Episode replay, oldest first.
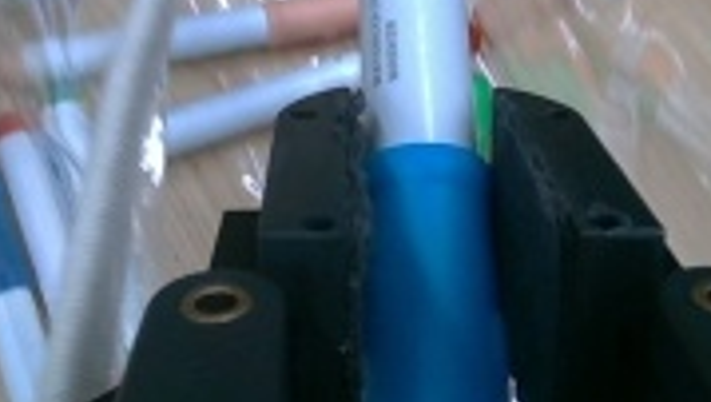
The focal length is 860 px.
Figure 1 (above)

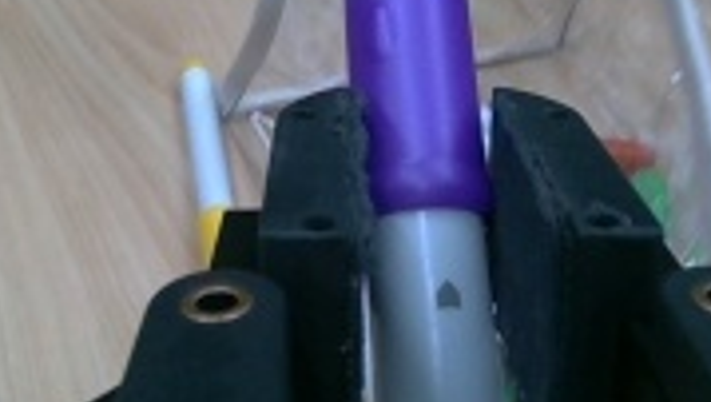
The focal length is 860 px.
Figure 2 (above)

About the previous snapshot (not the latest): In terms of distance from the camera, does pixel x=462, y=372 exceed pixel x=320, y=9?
No

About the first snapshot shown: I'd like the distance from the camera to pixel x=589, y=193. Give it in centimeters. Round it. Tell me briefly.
About 8 cm from the camera.

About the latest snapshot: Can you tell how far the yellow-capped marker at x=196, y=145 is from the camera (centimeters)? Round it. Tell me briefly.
Roughly 37 cm from the viewpoint.

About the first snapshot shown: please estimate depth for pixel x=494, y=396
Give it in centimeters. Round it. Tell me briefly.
Estimated at 9 cm.

